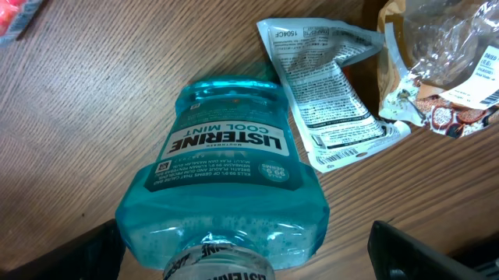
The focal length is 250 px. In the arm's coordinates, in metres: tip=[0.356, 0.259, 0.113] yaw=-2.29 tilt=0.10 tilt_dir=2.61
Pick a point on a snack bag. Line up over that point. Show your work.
Snack bag: at (314, 46)
Going straight down, the gripper lands at: (245, 104)
Offset right in the picture ≈ 0.044 m
Offset up in the picture ≈ 0.049 m
Picture right, in the arm's axes = (cos(yaw), sin(yaw)) = (cos(-2.29), sin(-2.29)) = (-0.659, -0.752)
Picture up, in the arm's axes = (-sin(yaw), cos(yaw)) = (0.752, -0.659)
Move = offset right · picture right + offset up · picture up = 0.044 · (-0.659, -0.752) + 0.049 · (0.752, -0.659) = (0.008, -0.065) m
New position = tip + move = (0.356, 0.259) + (0.008, -0.065) = (0.364, 0.194) m
Distance to move = √(0.008² + (-0.065)²) = 0.065 m
Lined up to begin with (within 0.02 m)? 0.065 ≥ 0.02, so no
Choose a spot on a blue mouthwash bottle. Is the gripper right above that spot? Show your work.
Blue mouthwash bottle: at (222, 212)
Going straight down, the gripper lands at: (245, 104)
Offset right in the picture ≈ -0.007 m
Offset up in the picture ≈ 0.020 m, ignoring height (the point only appears below the landing spot because of the viewpoint)
Picture right, in the arm's axes = (cos(yaw), sin(yaw)) = (cos(-2.29), sin(-2.29)) = (-0.659, -0.752)
Picture up, in the arm's axes = (-sin(yaw), cos(yaw)) = (0.752, -0.659)
Move = offset right · picture right + offset up · picture up = -0.007 · (-0.659, -0.752) + 0.020 · (0.752, -0.659) = (0.020, -0.008) m
New position = tip + move = (0.356, 0.259) + (0.020, -0.008) = (0.376, 0.251) m
Distance to move = √(0.020² + (-0.008)²) = 0.022 m
Lined up (within 0.02 m)? 0.022 ≥ 0.02, so no
